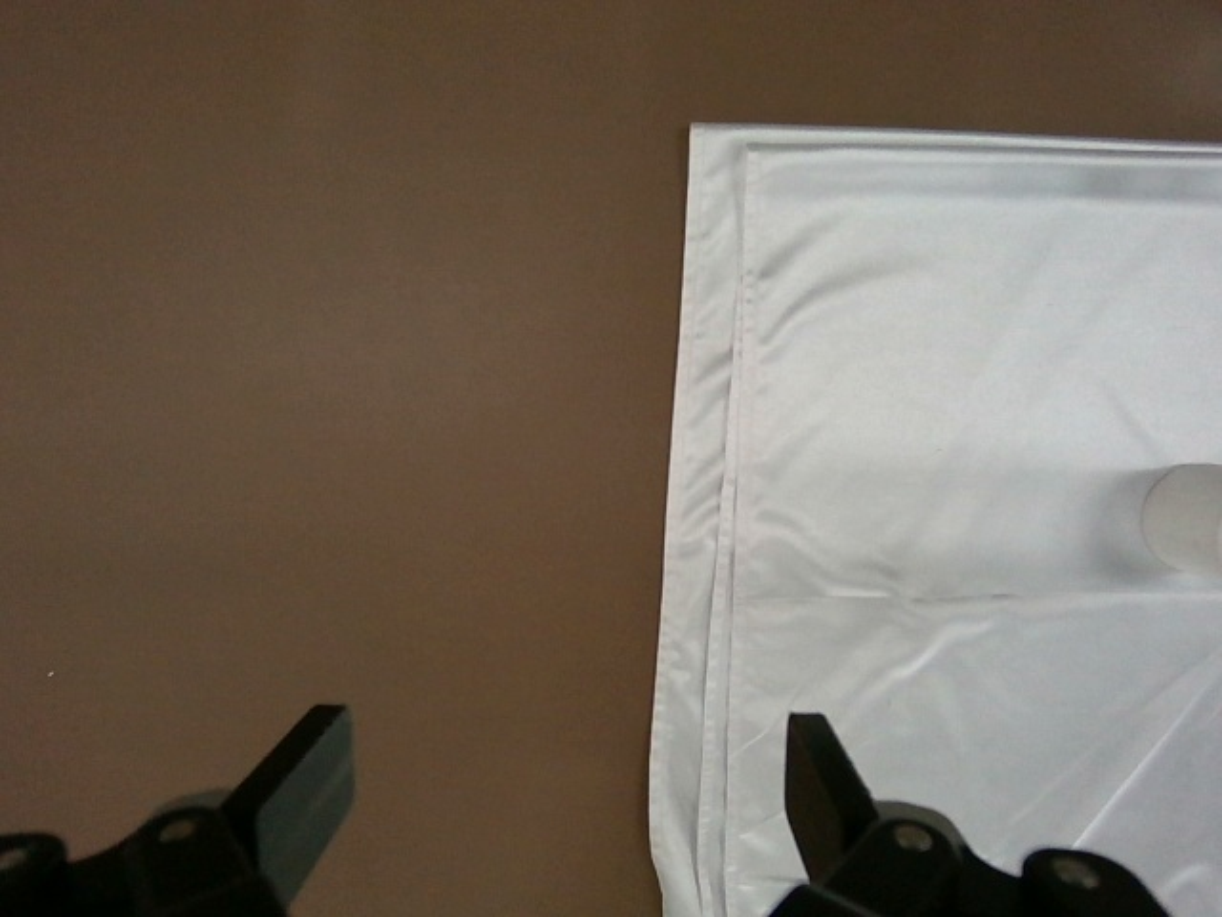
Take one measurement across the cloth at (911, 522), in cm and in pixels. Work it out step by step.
Actual size ≈ 37.9 cm
Edge pixels: (667, 522), (1137, 522)
Size in pixels = 1137 − 667 = 470 px
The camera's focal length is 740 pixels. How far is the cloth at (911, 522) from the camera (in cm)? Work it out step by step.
Distance from the camera = focal length × actual size ÷ size in pixels = 740 × 37.9 ÷ 470 = 59.7 cm
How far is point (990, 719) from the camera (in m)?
0.609
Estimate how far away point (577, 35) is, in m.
0.560
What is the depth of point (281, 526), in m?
0.602
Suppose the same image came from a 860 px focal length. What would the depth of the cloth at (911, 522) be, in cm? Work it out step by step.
Distance from the camera = focal length × actual size ÷ size in pixels = 860 × 37.9 ÷ 470 = 69.3 cm
